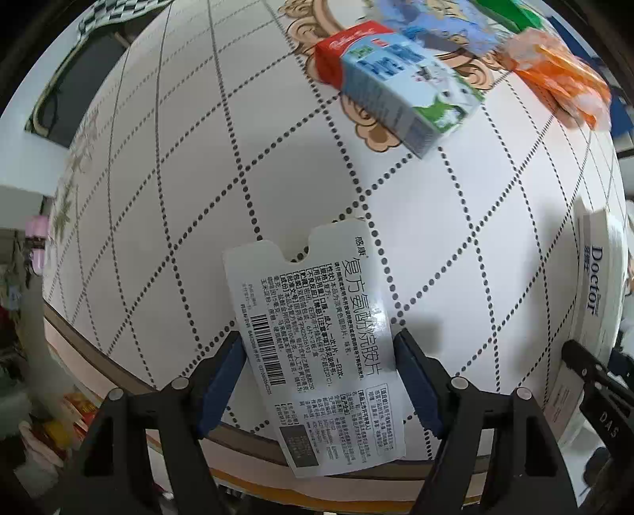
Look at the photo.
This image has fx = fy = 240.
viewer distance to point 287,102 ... 17.0 centimeters
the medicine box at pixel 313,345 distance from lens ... 12.4 centimeters
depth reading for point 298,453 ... 12.4 centimeters
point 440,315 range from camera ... 16.9 centimeters
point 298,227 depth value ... 17.3 centimeters
